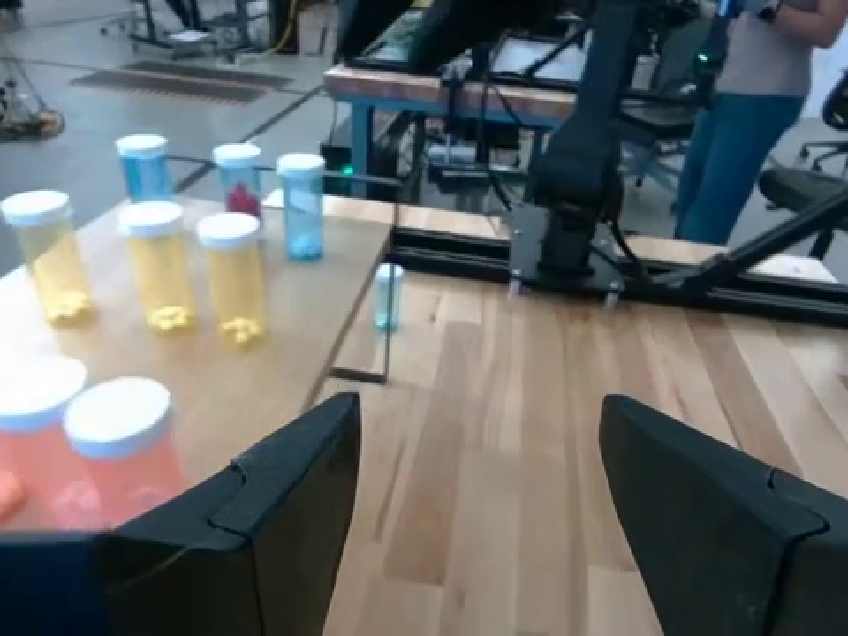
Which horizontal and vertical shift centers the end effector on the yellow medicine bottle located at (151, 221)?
0.141 m left, 0.010 m up
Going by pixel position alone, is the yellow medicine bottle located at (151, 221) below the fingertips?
no
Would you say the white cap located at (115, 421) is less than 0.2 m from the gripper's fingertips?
yes
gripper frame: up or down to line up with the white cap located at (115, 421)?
down
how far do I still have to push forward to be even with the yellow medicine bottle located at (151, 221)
0.161 m
